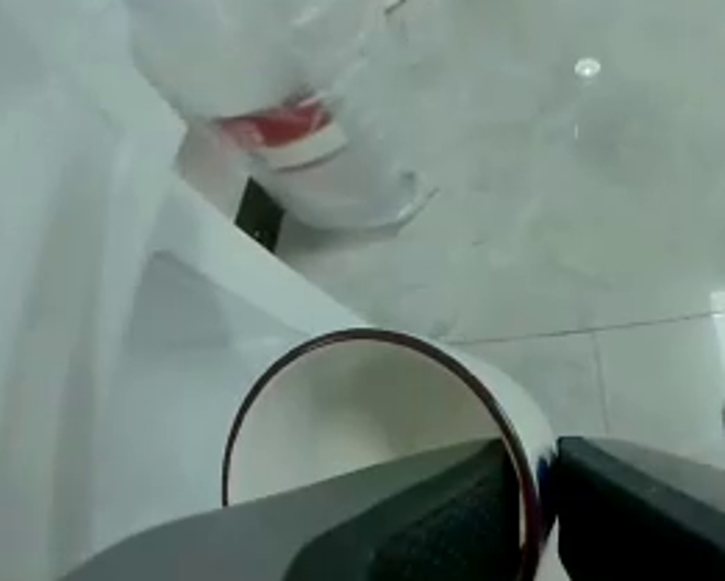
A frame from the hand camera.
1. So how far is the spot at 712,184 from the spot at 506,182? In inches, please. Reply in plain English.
approx 12.4 inches
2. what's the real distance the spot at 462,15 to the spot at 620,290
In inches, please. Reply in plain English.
About 29.6 inches, straight-line.
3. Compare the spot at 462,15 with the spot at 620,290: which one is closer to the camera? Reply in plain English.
The spot at 620,290, I think.
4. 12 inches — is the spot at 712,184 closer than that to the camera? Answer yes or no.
no
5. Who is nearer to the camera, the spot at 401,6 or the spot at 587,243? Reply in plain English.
Pretty sure it's the spot at 587,243.
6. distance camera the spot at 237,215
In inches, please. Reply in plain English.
Approximately 26.3 inches.
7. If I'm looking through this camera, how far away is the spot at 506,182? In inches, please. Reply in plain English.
23.4 inches or so.
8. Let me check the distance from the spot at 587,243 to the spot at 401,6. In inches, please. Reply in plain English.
Approximately 20.9 inches.
